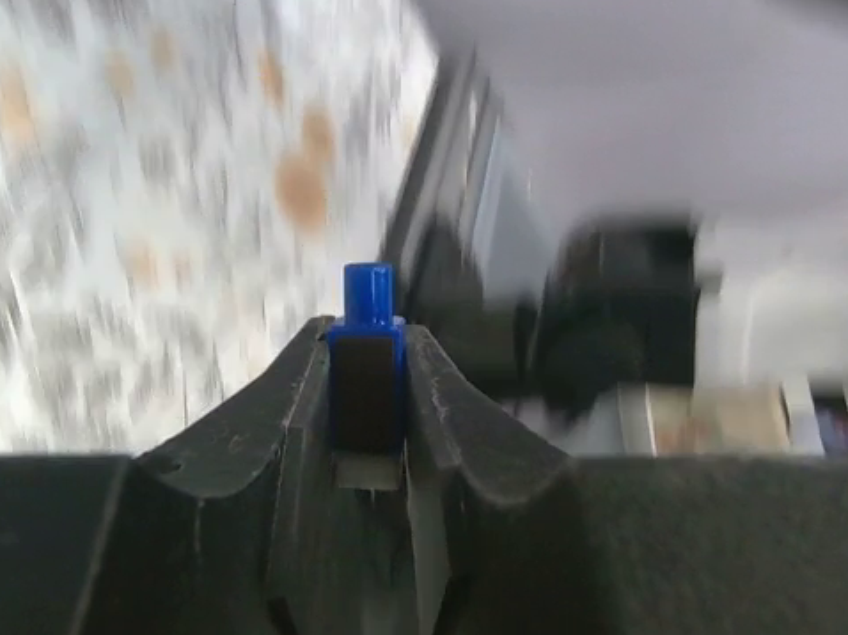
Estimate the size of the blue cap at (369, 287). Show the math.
True size ≈ 1.1 cm
Opposite edges: (369, 263), (369, 323)
Size in the image = 323 - 263 = 60 px
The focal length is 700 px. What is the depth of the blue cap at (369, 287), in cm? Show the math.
Depth = focal length × true size / size in the image = 700 × 1.1 / 60 = 12.8 cm
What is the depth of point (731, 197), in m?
0.600
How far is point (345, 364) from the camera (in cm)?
12.2
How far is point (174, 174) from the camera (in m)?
0.270
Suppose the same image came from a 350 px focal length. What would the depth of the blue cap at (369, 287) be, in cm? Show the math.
Depth = focal length × true size / size in the image = 350 × 1.1 / 60 = 6.4 cm
